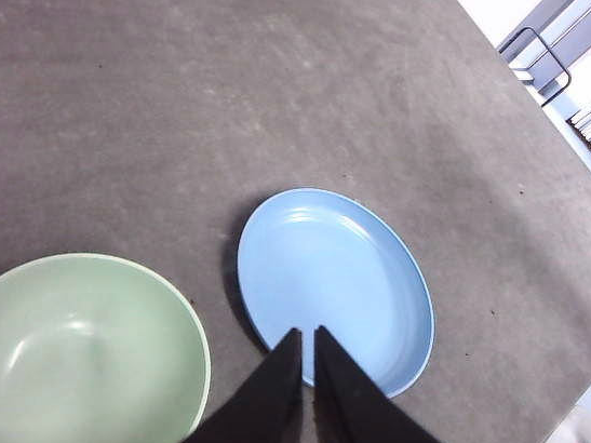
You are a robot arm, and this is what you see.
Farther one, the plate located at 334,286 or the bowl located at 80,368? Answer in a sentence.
That's the plate.

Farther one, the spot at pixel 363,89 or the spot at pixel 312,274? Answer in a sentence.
That's the spot at pixel 363,89.

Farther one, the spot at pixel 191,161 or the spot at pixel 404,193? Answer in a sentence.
That's the spot at pixel 404,193.

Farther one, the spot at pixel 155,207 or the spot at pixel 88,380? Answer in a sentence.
That's the spot at pixel 155,207.

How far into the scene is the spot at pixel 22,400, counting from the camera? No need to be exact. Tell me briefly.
29cm, roughly.

